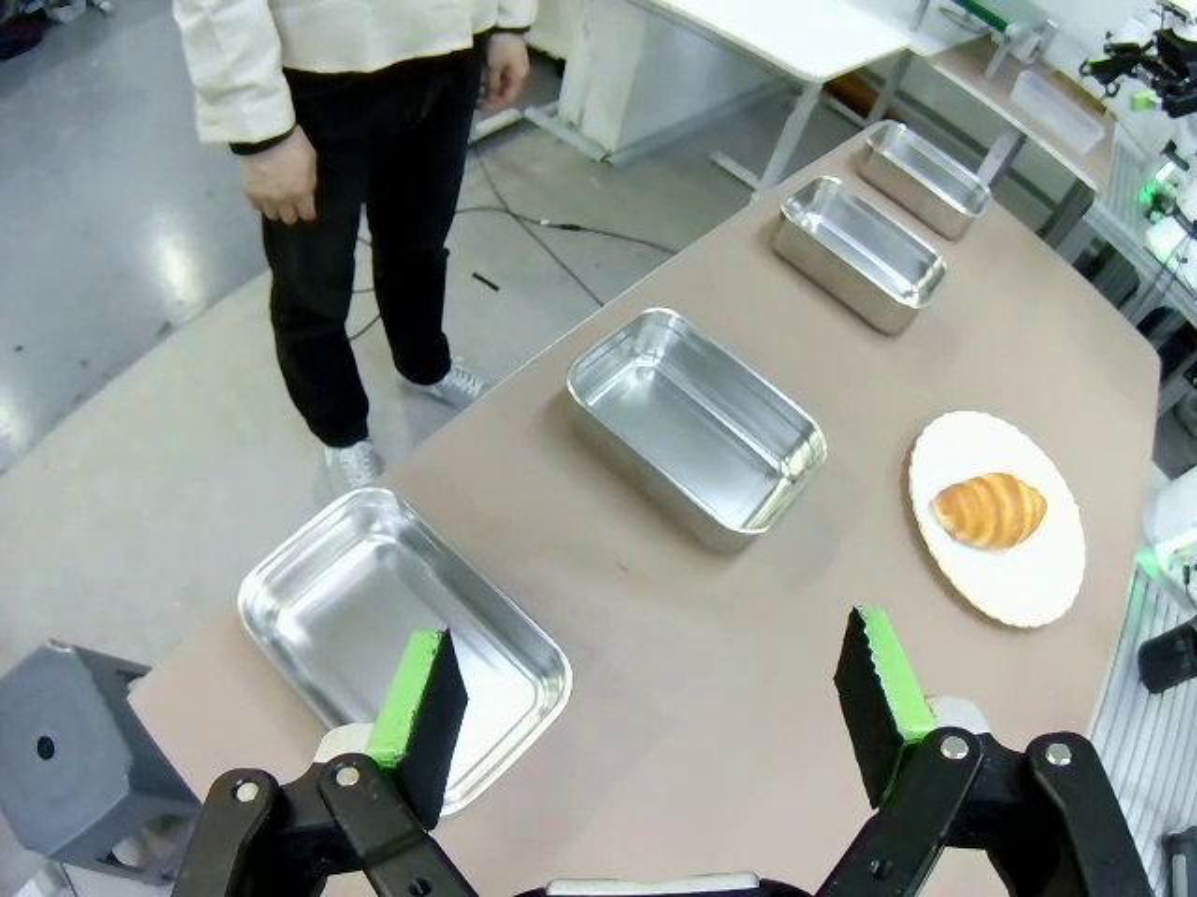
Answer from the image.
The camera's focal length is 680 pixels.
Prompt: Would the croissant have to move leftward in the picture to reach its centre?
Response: Yes.

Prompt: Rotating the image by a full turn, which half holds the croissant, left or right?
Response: Right.

